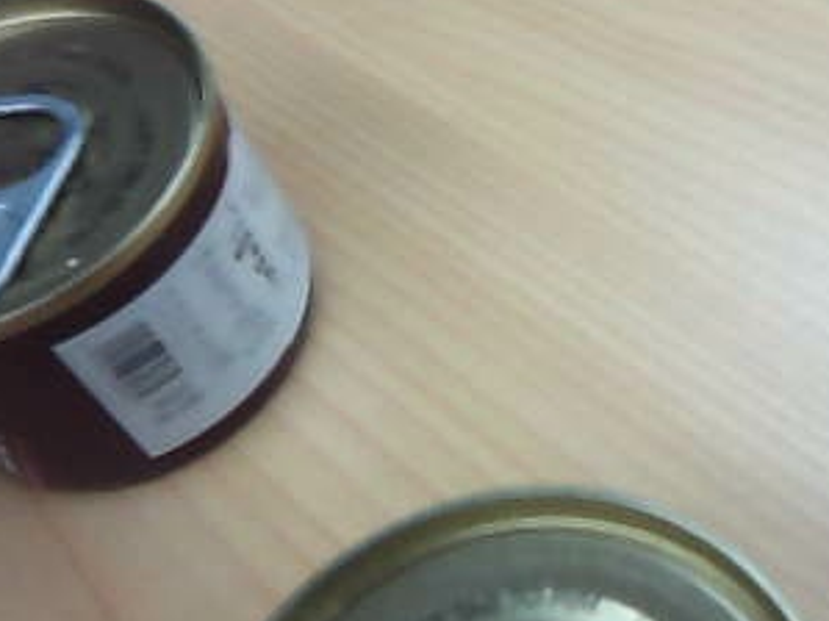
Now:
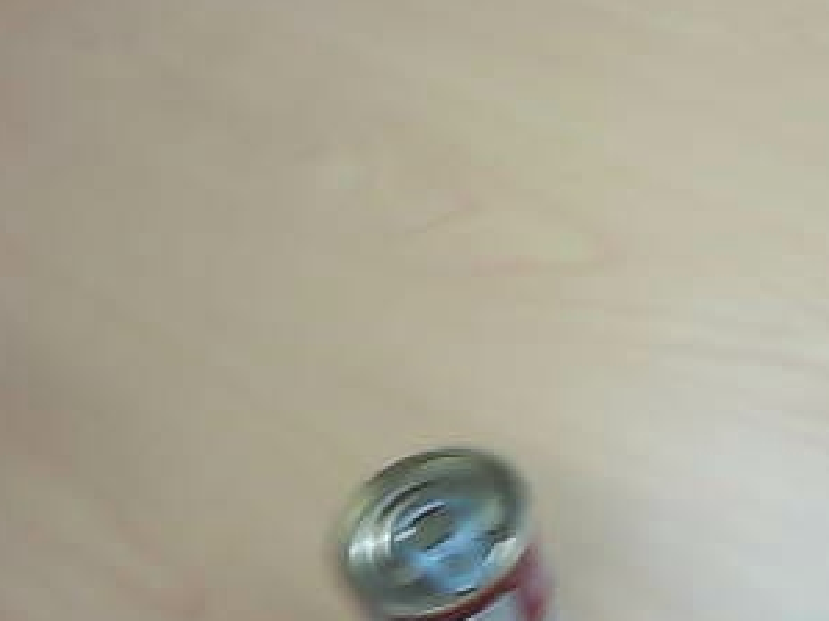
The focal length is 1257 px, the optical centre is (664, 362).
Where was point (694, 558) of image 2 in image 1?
[610, 111]
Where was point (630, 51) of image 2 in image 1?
out of view
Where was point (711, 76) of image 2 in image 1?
out of view
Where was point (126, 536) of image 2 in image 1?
out of view
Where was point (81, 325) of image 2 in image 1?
out of view
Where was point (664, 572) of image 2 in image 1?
[541, 139]
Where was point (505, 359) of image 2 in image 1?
out of view
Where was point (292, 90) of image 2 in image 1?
out of view
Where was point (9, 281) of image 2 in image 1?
out of view
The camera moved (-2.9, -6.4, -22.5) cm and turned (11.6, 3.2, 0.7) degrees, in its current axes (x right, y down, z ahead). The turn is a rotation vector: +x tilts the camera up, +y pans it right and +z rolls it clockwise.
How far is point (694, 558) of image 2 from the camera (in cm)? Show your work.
Match in image 1: (610, 111)
Lens distortion: small
Corrected for the turn = (610, 111) rotated by (-11.6, -3.2, -0.7) degrees = (539, 369)
Shift in y = 369 - 558 = -189 px
Pixels from centre = 369 - 362 = 7 px
Depth = (focal length * move down - pixels from centre * move ahead) / shift = (1257 * (-6.4) - 7 * (-22.5)) / (-189) = (-8044.8 - (-157.5)) / (-189) = -7887.3 / (-189) = 41.7 cm
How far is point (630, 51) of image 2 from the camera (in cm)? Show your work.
Match in image 1: out of view, so can't triangulate
Depth ≈ 62.9 cm
